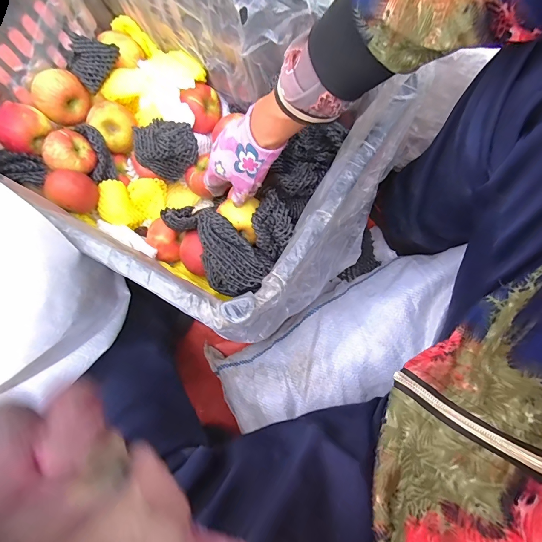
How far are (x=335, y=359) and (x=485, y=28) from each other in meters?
0.345

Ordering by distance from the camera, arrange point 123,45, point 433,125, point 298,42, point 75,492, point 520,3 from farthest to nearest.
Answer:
1. point 123,45
2. point 433,125
3. point 298,42
4. point 520,3
5. point 75,492

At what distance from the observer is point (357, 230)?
374mm

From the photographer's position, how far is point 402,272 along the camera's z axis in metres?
0.455

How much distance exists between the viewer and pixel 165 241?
501 millimetres

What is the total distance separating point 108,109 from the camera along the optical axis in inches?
19.72

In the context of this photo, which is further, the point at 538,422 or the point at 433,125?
the point at 433,125

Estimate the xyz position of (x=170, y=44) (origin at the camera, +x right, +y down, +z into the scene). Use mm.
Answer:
(-158, -355, 532)

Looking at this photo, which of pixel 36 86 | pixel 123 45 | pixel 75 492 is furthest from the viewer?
pixel 123 45

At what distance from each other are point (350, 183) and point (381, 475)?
0.227m

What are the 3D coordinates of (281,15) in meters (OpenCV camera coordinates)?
(0.011, -0.276, 0.367)

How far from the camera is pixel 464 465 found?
0.200 m

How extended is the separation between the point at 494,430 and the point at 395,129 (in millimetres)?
284

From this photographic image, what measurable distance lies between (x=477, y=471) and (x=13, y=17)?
66.5cm

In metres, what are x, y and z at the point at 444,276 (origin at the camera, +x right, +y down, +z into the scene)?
(0.221, 0.007, 0.431)

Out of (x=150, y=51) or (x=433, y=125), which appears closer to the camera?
(x=433, y=125)

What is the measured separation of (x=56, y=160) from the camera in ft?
1.564

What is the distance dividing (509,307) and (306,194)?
1.008 ft

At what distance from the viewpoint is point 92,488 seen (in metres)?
0.112

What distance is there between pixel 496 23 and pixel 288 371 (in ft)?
1.261

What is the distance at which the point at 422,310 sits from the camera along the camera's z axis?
424 millimetres

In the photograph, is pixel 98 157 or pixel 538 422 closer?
pixel 538 422

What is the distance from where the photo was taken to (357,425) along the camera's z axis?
352 mm
